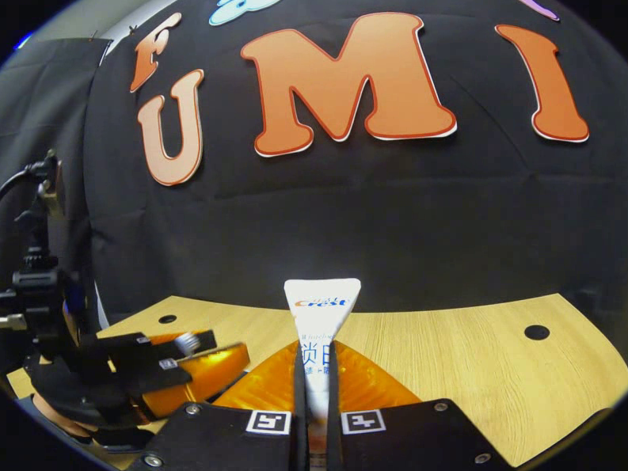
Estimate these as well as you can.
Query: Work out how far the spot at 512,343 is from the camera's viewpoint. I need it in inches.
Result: The camera is 10.8 in from the spot at 512,343.
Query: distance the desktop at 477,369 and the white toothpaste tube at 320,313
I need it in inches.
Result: Just about 11.8 in.
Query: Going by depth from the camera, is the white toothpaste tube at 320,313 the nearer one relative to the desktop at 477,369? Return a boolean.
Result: True
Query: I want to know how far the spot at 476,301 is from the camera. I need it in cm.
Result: 40.8 cm.
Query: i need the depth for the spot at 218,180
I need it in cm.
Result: About 49.0 cm from the camera.
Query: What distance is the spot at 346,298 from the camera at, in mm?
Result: I'd say 155 mm.
